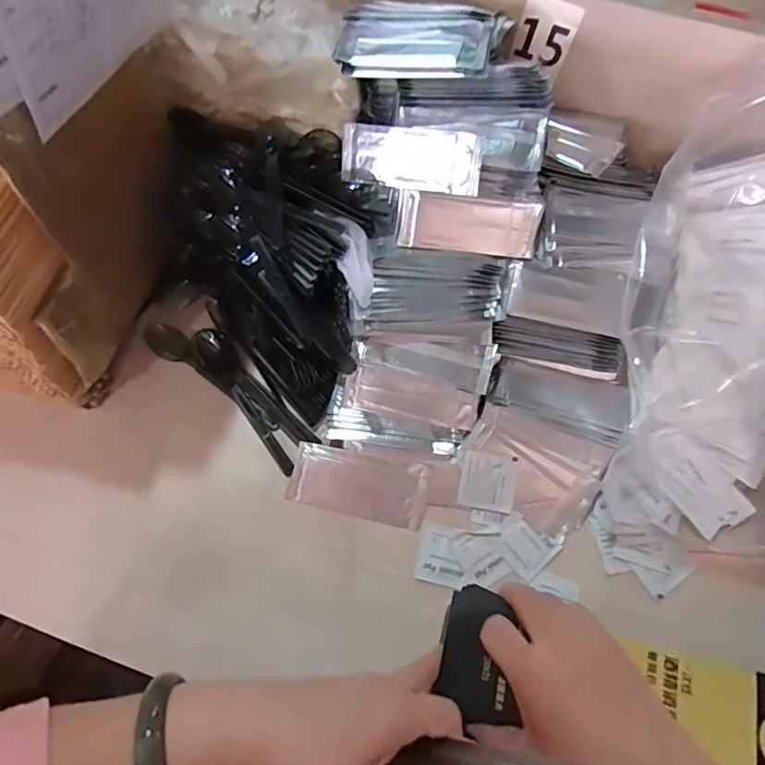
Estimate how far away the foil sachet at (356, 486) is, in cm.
47.3
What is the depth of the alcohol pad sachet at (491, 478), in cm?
47.1
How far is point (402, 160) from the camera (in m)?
0.450
